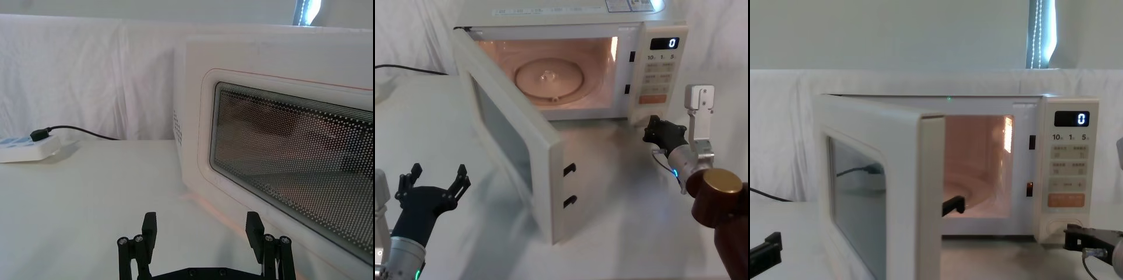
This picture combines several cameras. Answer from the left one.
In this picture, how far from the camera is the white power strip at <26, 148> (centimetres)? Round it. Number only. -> 48
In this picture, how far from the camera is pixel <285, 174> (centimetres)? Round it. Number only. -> 24
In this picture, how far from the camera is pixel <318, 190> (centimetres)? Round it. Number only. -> 22
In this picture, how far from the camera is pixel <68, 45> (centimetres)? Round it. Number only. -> 58
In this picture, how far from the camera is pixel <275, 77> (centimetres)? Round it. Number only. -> 22
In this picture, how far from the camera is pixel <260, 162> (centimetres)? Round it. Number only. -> 27
